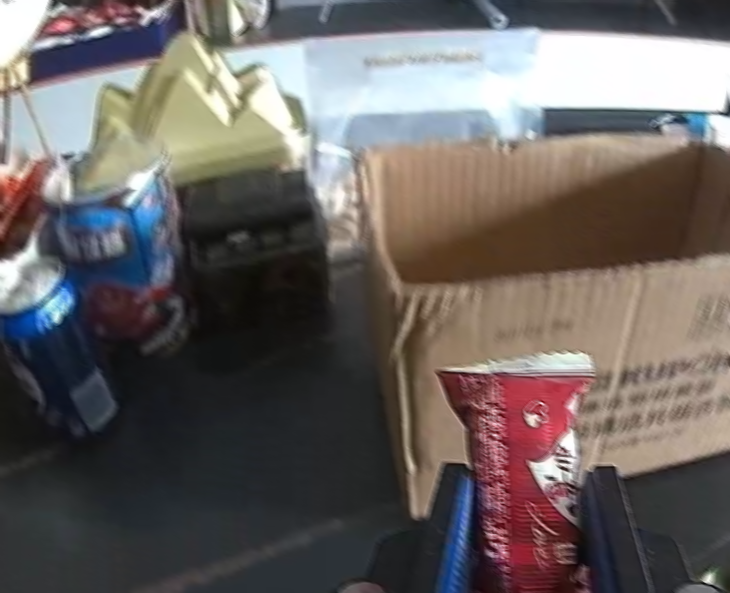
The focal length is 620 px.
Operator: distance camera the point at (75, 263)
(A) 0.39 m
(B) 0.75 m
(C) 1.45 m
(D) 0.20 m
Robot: (A) 0.39 m
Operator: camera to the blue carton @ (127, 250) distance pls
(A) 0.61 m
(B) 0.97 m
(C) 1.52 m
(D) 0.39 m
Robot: (D) 0.39 m
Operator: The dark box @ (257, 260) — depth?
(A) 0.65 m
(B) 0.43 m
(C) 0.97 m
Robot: (B) 0.43 m
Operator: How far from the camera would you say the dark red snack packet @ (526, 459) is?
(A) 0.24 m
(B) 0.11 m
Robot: (B) 0.11 m
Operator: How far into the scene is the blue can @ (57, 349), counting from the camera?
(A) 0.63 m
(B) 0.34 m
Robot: (B) 0.34 m
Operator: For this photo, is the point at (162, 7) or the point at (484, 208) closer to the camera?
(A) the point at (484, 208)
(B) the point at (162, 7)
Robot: (A) the point at (484, 208)
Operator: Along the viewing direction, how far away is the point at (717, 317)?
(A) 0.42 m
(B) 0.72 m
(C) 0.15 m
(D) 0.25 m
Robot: (D) 0.25 m
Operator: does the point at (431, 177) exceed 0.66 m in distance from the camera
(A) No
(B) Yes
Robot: (A) No
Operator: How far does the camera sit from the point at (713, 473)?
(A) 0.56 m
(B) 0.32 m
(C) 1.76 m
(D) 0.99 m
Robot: (B) 0.32 m
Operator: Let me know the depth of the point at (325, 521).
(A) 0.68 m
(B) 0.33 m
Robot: (B) 0.33 m
